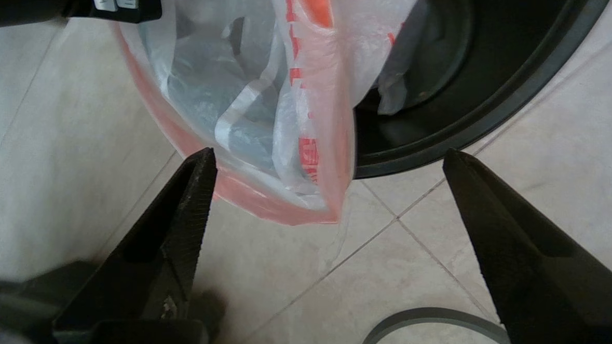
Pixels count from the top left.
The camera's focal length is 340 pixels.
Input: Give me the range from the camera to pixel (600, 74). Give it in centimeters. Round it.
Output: 35 cm
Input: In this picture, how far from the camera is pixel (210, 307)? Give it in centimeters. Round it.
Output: 59 cm
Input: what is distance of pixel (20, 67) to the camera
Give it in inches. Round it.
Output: 25 in
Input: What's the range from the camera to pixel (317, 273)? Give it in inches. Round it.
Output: 20 in
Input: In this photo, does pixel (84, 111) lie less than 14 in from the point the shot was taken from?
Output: no
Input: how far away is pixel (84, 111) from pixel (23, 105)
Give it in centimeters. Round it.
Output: 16 cm
